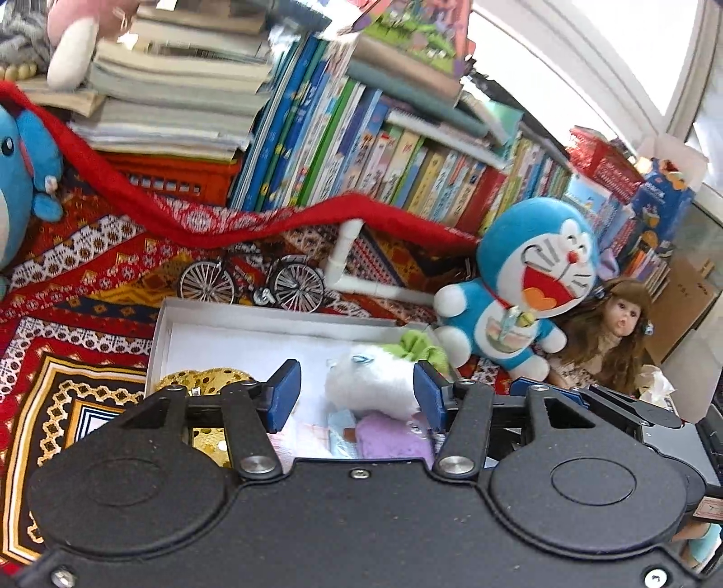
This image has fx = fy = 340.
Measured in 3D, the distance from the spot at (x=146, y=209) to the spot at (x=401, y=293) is 0.355 metres.
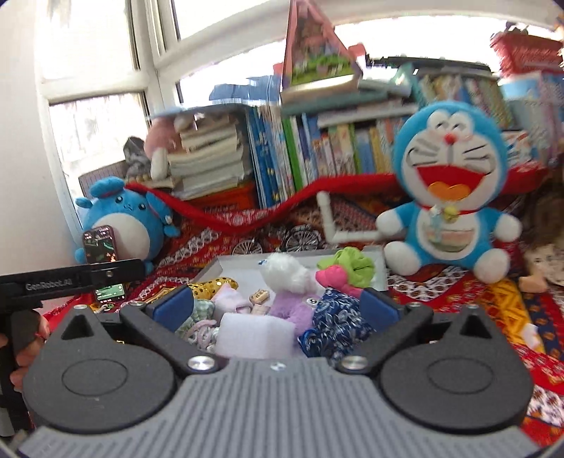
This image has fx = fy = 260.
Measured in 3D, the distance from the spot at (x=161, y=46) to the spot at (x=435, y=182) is 0.932 metres.
